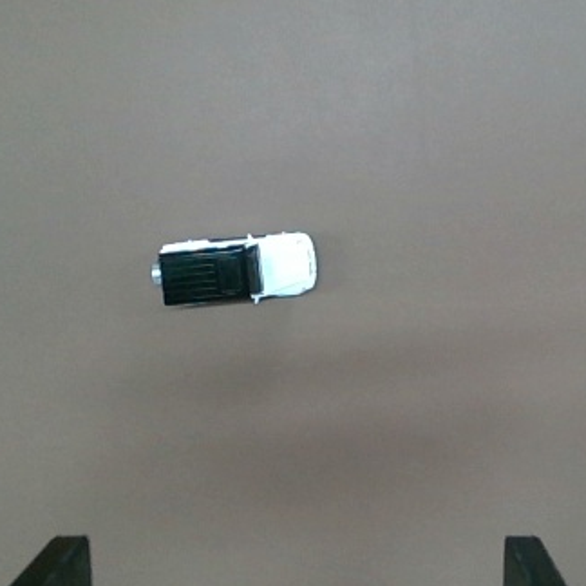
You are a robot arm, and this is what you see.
**Camera frame question: should the TCP go up or down to point at the white jeep toy located at column 236, row 272? Return JSON.**
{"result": "up"}

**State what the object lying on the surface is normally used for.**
It is normally used for play or display.

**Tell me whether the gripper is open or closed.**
It is open.

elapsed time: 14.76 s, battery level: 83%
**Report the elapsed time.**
The elapsed time is 14.76 s.

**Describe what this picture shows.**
A small white and black toy vehicle sits on a plain grayish-brown surface, seen from above, with two dark gripper fingertips at the bottom corners.

**Quick check: fingertips to the white jeep toy located at column 236, row 272, along the approach axis, how far (inches)? Return JSON.**
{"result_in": 15.7}

**Camera view: the white jeep toy located at column 236, row 272 left or right of the gripper? Return JSON.**
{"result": "left"}

